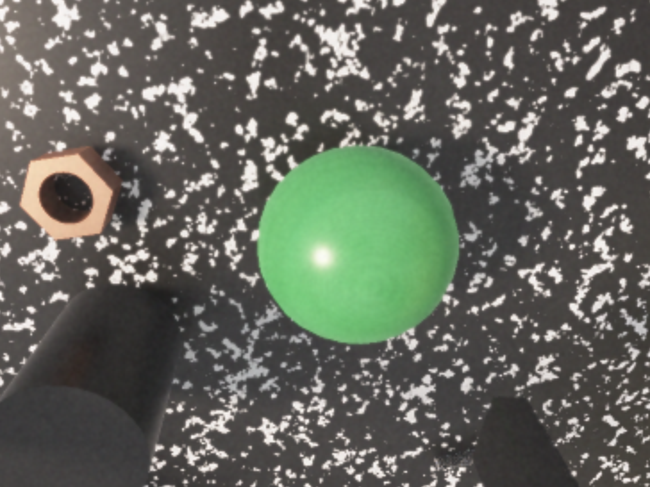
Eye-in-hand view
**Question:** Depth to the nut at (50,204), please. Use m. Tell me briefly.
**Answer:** 0.125 metres or so.

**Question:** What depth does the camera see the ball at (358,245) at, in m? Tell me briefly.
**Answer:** It's 0.098 metres away.

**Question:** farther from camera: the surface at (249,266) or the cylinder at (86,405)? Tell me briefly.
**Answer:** The surface at (249,266) is the more distant one.

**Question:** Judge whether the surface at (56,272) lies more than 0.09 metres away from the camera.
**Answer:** Yes.

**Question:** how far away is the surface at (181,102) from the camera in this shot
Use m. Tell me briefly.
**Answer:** Looks like 0.125 metres.

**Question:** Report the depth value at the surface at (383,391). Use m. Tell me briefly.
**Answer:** I'd estimate 0.161 metres.

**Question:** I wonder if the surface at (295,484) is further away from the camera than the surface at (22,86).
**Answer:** Yes.

